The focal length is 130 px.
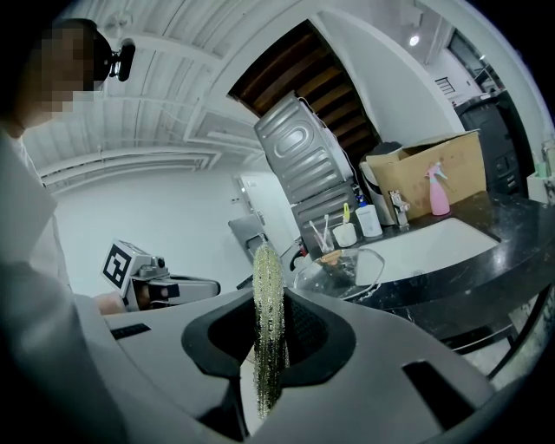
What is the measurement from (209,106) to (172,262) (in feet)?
6.672

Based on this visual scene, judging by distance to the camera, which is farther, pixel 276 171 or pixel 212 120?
pixel 212 120

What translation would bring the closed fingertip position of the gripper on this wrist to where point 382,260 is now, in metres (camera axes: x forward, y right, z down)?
(0.222, 0.336, 0.069)

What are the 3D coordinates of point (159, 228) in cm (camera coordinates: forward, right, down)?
(142.5, -157.7, 10.0)

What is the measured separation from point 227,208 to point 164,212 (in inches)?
42.31

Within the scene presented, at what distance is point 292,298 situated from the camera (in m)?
0.082

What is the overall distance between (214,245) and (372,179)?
232.8 cm

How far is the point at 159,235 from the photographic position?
1.411 meters

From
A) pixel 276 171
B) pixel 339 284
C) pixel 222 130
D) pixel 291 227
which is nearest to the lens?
pixel 339 284

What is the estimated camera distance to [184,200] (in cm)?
180.0

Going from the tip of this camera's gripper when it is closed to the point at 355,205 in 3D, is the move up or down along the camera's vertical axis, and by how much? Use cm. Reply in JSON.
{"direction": "up", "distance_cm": 15.8}

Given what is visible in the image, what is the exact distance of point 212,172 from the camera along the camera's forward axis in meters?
2.345

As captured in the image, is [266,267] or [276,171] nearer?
[266,267]

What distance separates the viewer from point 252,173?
3.183 m

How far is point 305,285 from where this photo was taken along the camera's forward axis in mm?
411

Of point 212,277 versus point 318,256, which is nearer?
point 318,256

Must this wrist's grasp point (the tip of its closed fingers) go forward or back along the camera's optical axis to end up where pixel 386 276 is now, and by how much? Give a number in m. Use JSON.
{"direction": "forward", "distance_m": 0.163}

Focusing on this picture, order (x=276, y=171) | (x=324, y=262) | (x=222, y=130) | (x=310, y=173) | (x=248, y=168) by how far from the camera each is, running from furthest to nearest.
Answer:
(x=248, y=168), (x=222, y=130), (x=276, y=171), (x=310, y=173), (x=324, y=262)

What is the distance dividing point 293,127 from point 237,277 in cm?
214.6

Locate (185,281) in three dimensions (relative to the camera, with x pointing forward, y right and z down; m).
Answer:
(0.165, -0.137, 0.091)

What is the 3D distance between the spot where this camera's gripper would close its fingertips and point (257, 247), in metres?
2.182

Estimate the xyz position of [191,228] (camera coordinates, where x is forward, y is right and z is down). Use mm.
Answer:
(1763, -1266, 111)

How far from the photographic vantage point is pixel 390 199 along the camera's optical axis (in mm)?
475

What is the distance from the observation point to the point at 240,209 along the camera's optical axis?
256.3 centimetres

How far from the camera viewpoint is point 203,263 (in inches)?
67.65

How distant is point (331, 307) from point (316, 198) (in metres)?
0.963

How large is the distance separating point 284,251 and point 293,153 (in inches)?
95.03
